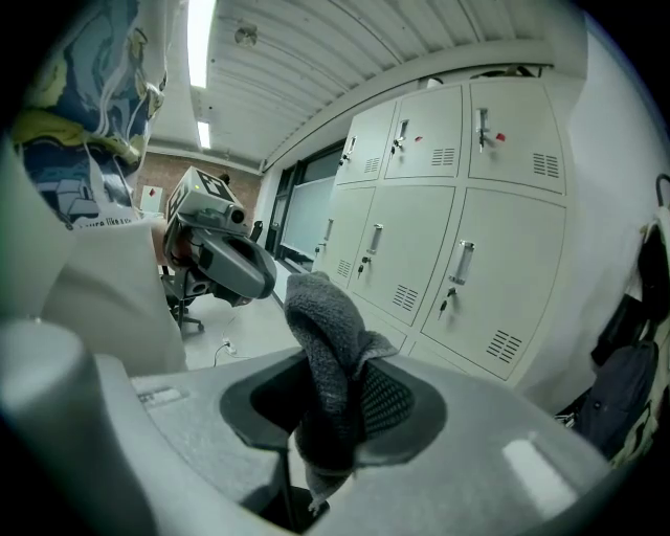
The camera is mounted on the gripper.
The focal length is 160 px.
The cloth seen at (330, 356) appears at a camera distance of 8 centimeters.
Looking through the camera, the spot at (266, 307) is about 211 centimeters away.
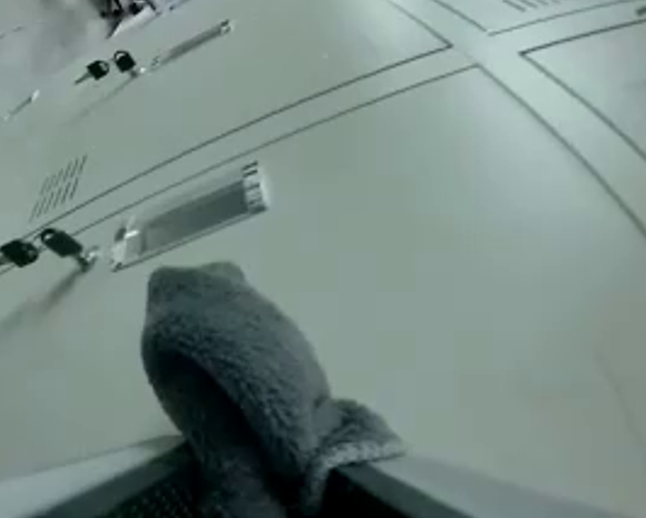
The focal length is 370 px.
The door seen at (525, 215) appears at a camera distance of 15 centimeters.
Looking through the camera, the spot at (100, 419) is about 15 centimeters away.
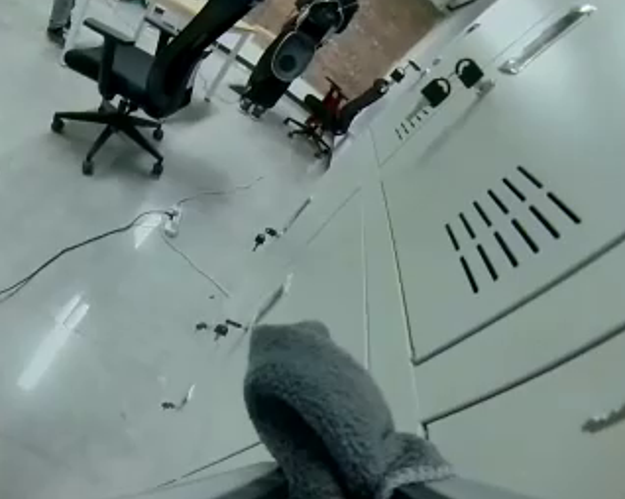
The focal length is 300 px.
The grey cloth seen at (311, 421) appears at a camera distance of 8 centimeters.
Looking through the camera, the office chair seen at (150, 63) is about 121 centimeters away.
